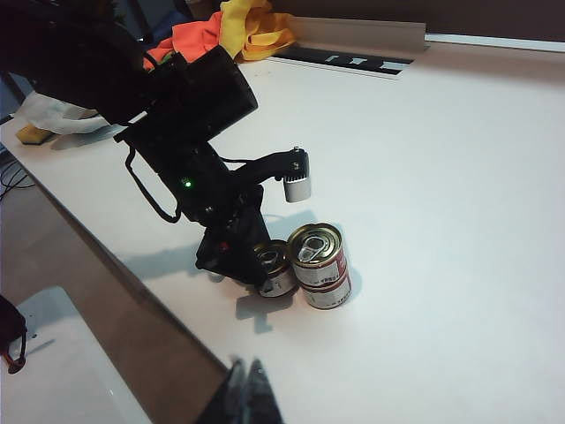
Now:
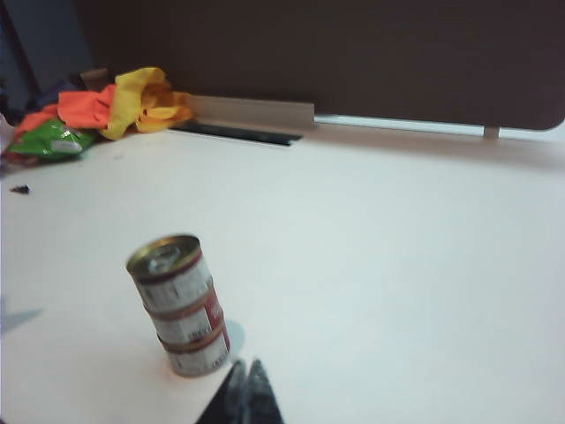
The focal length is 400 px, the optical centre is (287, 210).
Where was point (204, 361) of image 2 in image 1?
[332, 299]
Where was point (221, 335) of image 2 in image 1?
[345, 279]
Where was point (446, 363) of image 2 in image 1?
[552, 318]
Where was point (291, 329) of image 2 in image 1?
[405, 274]
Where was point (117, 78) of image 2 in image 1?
[223, 5]
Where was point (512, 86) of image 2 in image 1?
out of view
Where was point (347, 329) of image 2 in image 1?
[457, 279]
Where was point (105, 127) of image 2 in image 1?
hidden
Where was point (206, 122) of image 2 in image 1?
[309, 45]
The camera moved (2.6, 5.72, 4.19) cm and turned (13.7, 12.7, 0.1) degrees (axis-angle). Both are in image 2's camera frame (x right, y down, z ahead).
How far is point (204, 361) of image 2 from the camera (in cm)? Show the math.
Match in image 1: (332, 299)
Lens distortion: small
With the camera's turn undone = (332, 299) rotated by (-13.7, -12.7, -0.1) degrees = (243, 407)
Shift in y = 407 − 361 = 46 px
Pixels from centre = 407 − 210 = 197 px
Depth = (focal length × move down − pixels from centre × move ahead) / shift = (400 × 5.72 − 197 × 4.19) / 46 = (2288 − 825.43) / 46 = 1462.57 / 46 = 31.8 cm
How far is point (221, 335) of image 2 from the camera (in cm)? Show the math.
Match in image 1: (345, 279)
Lens distortion: small
With the camera's turn undone = (345, 279) rotated by (-13.7, -12.7, -0.1) degrees = (257, 383)
Shift in y = 383 − 335 = 48 px
Pixels from centre = 383 − 210 = 173 px
Depth = (focal length × move down − pixels from centre × move ahead) / shift = (400 × 5.72 − 173 × 4.19) / 48 = (2288 − 724.87) / 48 = 1563.13 / 48 = 32.6 cm
